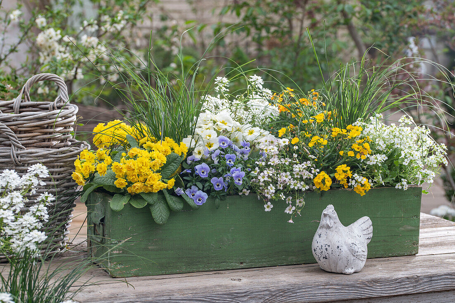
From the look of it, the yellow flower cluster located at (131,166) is 1.061 m from the camera.
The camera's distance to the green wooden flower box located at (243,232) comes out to 1.156 m.
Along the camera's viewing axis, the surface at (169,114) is 1.184 m out.
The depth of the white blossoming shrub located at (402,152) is 1.165 m.
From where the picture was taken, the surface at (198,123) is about 1.211 m away.
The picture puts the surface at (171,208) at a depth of 1.100 m.
